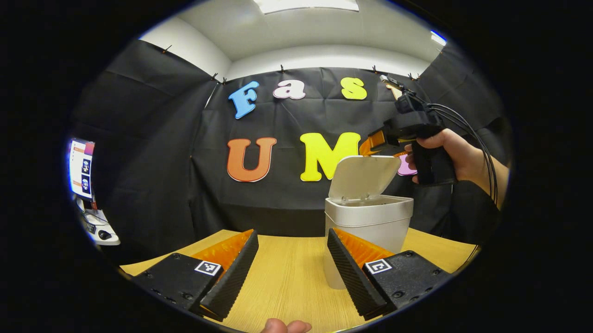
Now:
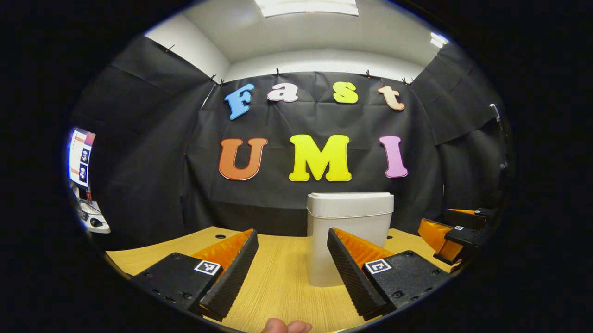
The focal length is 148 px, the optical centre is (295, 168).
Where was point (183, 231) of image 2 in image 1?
[194, 237]
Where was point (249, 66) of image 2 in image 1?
[252, 64]
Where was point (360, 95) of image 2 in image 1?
[369, 91]
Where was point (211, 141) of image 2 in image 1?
[217, 142]
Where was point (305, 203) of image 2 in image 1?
[321, 205]
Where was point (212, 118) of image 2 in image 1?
[217, 118]
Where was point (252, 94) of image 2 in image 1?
[257, 92]
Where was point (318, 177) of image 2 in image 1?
[330, 177]
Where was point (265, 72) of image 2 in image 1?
[269, 69]
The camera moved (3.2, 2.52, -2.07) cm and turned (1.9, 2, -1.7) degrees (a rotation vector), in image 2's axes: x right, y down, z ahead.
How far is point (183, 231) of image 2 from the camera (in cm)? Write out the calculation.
In image 1: (194, 237)
Lens distortion: too large to triangulate
Depth ≈ 63.6 cm
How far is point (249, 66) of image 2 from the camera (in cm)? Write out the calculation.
In image 1: (252, 64)
Lens distortion: too large to triangulate
Depth ≈ 101.2 cm
